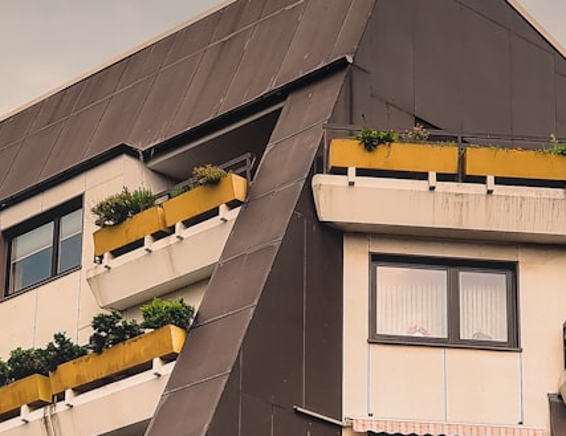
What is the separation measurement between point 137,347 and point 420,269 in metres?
6.00

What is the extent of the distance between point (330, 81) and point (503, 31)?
5.62m

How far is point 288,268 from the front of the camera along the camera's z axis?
36.4m

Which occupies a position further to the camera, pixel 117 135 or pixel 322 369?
pixel 117 135

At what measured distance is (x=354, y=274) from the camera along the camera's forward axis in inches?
1487

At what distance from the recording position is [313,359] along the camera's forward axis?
36291mm

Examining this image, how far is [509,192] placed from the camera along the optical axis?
123 ft

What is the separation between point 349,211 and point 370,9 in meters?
5.09

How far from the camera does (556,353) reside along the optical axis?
123 ft

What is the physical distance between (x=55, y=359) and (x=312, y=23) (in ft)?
30.7

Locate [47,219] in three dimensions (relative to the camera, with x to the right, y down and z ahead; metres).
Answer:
(-5.54, 0.03, 43.71)

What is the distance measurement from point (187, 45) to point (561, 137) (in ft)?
29.8

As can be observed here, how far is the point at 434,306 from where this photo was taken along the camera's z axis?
3785 cm

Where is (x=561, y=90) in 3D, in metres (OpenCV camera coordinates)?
(6.53, -2.97, 44.32)

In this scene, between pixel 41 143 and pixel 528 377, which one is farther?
pixel 41 143

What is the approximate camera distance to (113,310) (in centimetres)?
4109

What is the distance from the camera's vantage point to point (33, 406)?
38.9m

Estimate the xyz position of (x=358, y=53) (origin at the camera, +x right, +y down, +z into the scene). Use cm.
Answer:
(159, -347, 3981)

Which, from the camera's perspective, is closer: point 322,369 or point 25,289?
point 322,369

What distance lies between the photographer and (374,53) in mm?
40197

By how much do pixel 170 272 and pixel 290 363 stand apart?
15.7ft
